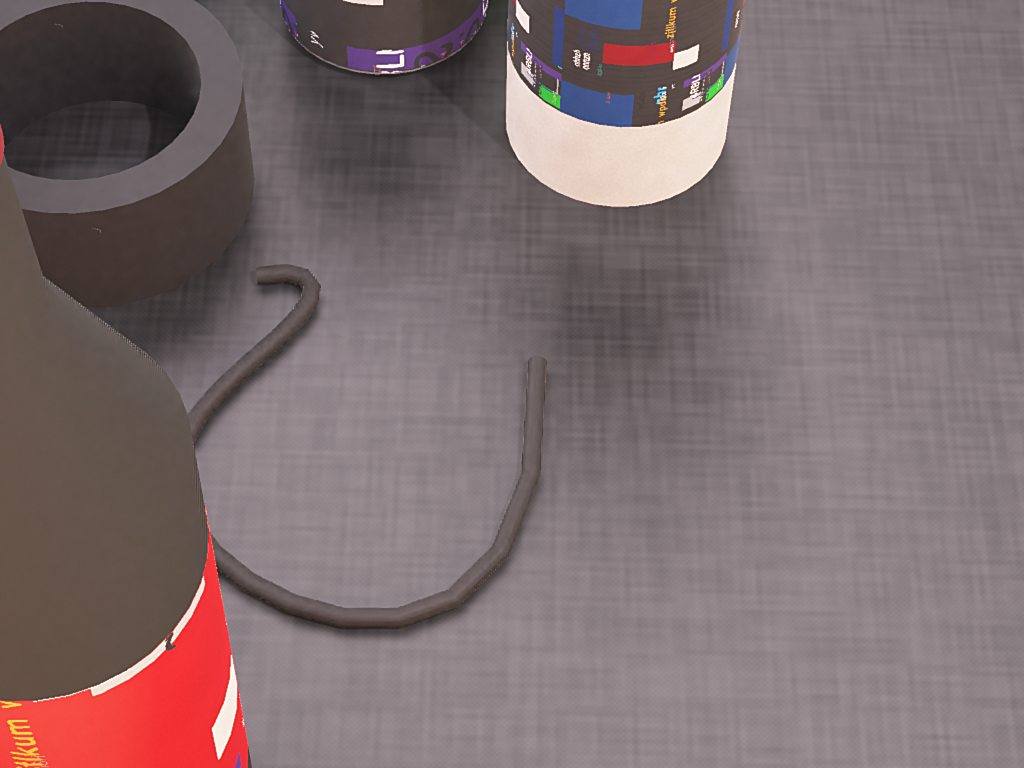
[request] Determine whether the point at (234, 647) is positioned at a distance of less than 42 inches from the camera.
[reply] yes
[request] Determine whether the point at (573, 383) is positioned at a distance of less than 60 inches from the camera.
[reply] yes
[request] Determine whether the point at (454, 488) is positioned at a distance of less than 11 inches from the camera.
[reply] no
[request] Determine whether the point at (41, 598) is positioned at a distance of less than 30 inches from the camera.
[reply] yes
